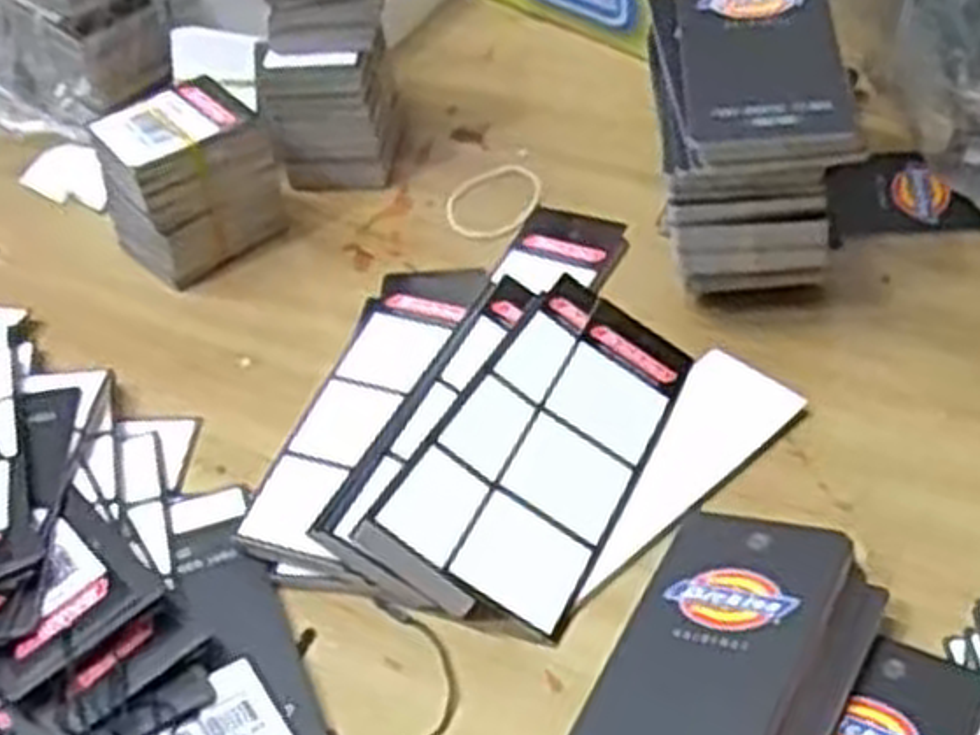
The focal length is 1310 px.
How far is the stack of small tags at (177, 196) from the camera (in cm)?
47.9
